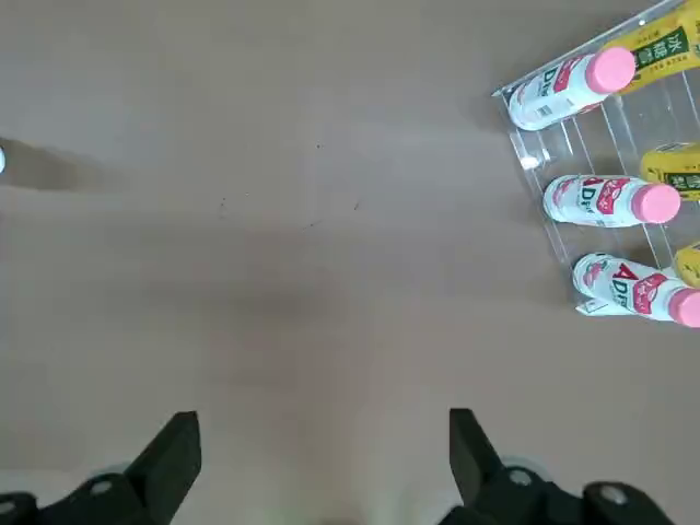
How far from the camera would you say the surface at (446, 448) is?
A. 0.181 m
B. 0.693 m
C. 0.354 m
B.
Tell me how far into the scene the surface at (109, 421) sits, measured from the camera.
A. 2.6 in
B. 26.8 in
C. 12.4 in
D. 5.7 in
B.
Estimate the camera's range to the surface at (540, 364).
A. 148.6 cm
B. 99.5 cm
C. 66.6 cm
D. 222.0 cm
C.
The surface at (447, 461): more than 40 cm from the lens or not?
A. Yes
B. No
A.
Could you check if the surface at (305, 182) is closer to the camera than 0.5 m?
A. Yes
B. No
B.
